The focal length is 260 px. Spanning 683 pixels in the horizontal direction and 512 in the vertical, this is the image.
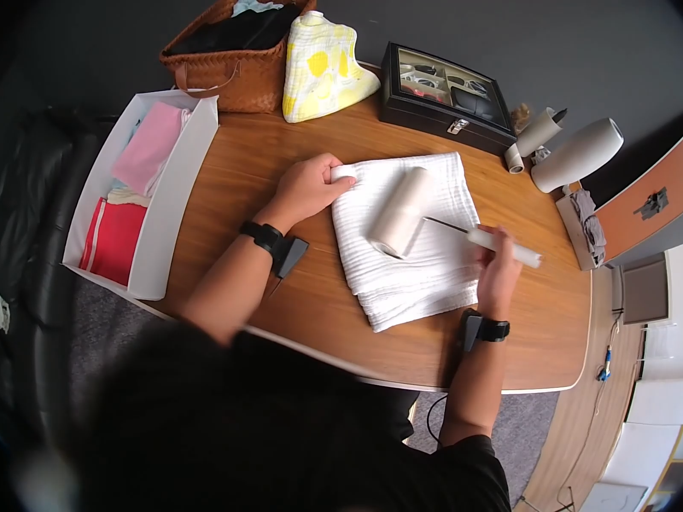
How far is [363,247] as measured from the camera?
41.7 cm

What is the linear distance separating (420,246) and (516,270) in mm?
165

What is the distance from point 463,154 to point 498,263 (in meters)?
0.320

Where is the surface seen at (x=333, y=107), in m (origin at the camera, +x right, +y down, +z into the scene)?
(-0.020, -0.311, 0.489)

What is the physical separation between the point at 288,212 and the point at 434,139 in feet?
1.240

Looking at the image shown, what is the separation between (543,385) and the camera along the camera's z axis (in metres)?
0.432

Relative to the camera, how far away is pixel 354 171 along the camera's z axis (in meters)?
0.436

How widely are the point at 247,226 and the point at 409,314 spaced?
0.993 ft

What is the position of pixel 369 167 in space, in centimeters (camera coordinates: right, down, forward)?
(4.9, -15.5, 44.0)

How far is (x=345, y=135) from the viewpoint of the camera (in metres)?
0.494

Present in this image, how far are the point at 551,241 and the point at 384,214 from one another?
48.2 cm

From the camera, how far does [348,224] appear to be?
1.387 feet

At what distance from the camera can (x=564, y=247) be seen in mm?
521

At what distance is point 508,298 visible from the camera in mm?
340

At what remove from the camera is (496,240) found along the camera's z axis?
1.112 feet

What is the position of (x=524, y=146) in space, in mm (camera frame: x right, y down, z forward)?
(474, -283, 517)

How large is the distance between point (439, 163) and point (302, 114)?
288 millimetres

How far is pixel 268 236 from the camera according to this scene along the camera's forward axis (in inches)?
14.64
